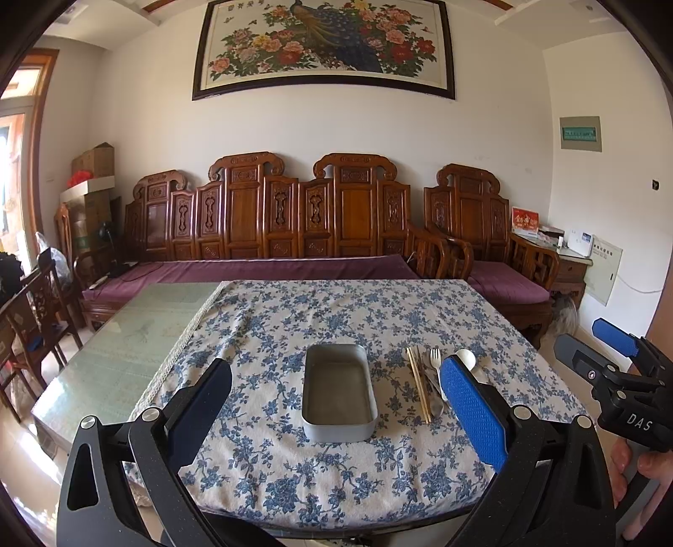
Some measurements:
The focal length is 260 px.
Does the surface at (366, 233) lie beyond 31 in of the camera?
Yes
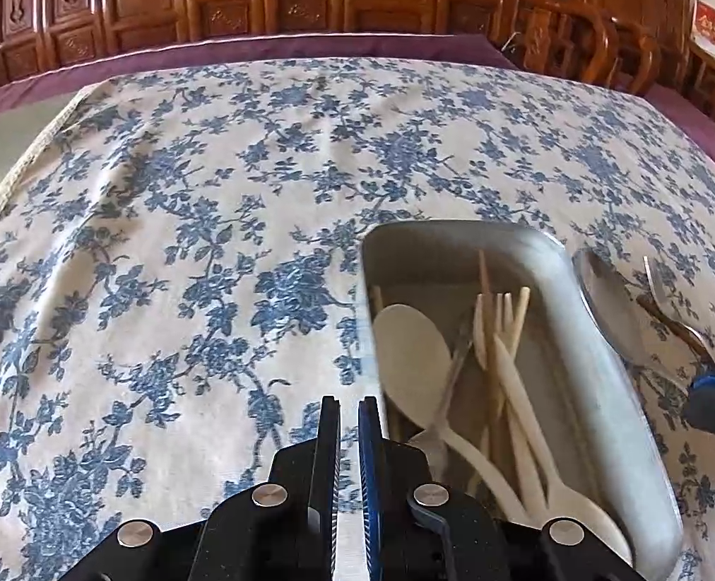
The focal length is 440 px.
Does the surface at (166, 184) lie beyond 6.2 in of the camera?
Yes
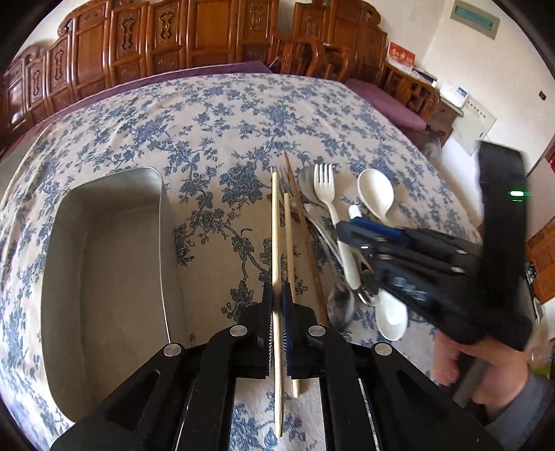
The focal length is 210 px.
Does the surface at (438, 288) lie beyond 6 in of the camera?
No
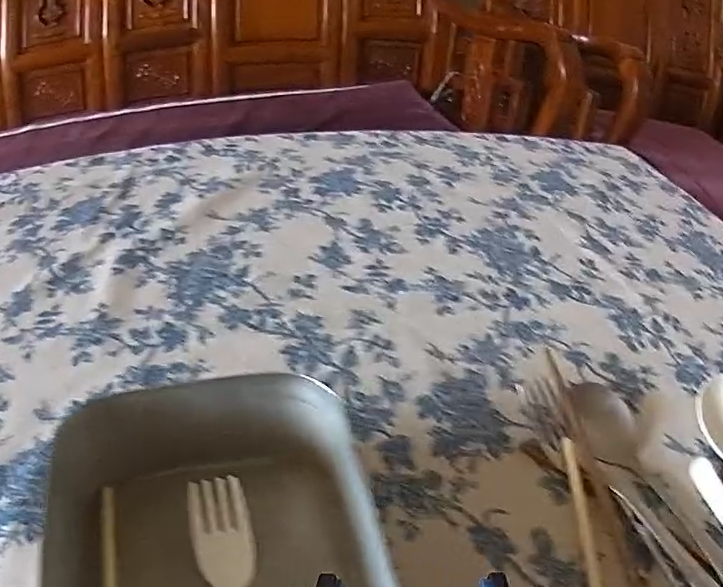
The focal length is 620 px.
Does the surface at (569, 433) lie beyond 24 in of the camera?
No
